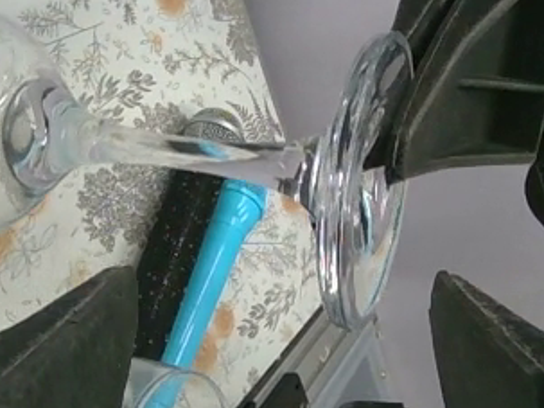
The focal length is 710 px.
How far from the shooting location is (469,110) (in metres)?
0.202

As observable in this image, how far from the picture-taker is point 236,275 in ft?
2.069

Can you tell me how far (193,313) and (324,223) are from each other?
0.389 m

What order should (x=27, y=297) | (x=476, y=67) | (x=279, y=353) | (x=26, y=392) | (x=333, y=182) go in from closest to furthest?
(x=26, y=392)
(x=333, y=182)
(x=476, y=67)
(x=27, y=297)
(x=279, y=353)

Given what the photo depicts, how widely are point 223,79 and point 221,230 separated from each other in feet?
0.542

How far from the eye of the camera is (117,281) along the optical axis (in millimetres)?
135

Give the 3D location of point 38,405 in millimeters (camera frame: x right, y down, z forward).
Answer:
(-30, 26, 92)

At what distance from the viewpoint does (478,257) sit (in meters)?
0.767

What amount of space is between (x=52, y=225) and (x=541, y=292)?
1.717 ft

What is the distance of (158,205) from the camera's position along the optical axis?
557 mm

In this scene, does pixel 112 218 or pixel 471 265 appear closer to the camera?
pixel 112 218

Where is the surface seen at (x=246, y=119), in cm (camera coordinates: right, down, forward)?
(-2.4, -8.2, 68.3)

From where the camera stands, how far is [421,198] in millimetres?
770

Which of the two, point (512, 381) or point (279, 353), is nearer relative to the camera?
point (512, 381)

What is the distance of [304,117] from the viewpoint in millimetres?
777

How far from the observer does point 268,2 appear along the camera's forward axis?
0.737 metres

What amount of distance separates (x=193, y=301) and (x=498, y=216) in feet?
1.207

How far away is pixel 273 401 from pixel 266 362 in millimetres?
36

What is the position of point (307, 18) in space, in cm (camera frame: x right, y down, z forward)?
(3.8, -19.2, 72.8)

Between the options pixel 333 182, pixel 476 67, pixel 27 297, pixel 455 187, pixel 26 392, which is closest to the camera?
pixel 26 392

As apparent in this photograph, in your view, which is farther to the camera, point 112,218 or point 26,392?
point 112,218

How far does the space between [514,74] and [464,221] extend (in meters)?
0.567

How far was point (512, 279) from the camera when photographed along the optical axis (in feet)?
2.486
